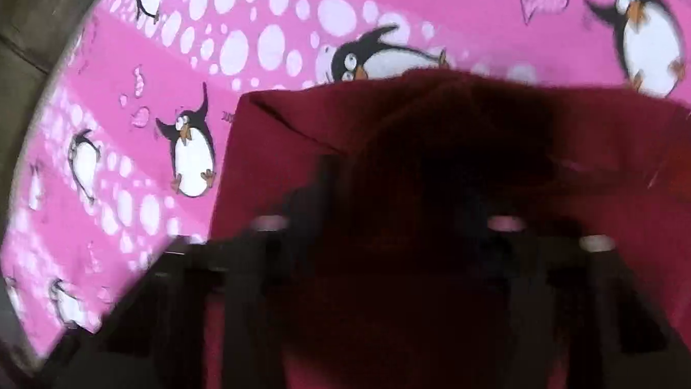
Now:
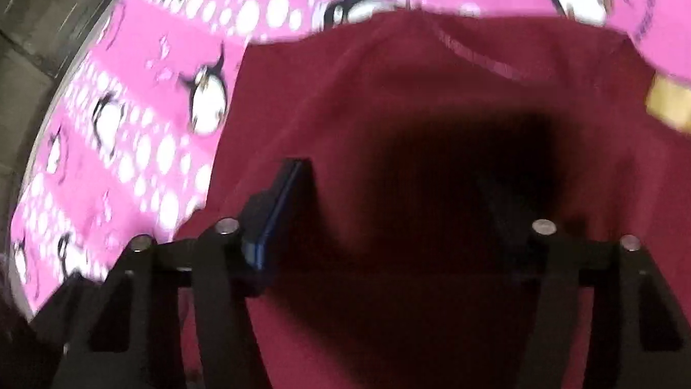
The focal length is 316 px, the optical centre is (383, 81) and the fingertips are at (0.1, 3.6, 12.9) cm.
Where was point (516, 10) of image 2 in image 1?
[579, 77]
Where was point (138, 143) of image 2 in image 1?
[118, 195]
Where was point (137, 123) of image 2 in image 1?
[116, 171]
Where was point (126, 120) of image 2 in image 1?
[103, 165]
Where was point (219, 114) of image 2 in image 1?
[205, 175]
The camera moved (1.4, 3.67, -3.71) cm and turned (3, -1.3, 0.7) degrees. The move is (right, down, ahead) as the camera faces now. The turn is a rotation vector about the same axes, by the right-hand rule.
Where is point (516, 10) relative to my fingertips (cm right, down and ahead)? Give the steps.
Same point in image 1: (579, 77)
Lens distortion: large, but it has little effect on this depth
Corrected for the turn = (579, 77) rotated by (-3, 1.3, -0.7) degrees = (589, 91)
Disparity in y = 91 - 10 = 81 px
Pixels from centre = 91 - 81 = 10 px
Depth = (focal length * move down - pixels from centre * move ahead) / disparity = (316 * 3.67 - 10 * (-3.71)) / 81 = (1159.72 - (-37.1)) / 81 = 1196.82 / 81 = 14.8 cm
Right of the camera ~ 6.8 cm
Down from the camera ~ -3.6 cm
From the fingertips = (right, down, depth) - fingertips = (6.8, -3.6, 14.8) - (0.1, 3.6, 12.9) = (6.7, -7.2, 1.9) cm
Would the fingertips close on that exact spot? no
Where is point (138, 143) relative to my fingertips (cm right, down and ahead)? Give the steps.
Same point in image 1: (118, 195)
Lens distortion: too large to triangulate
Estimated depth ~ 17.5 cm
Right of the camera ~ -17.8 cm
Down from the camera ~ 4.6 cm
From the fingertips = (right, down, depth) - fingertips = (-17.8, 4.6, 17.5) - (0.1, 3.6, 12.9) = (-17.9, 1.0, 4.6) cm
Would the fingertips close on that exact spot? no
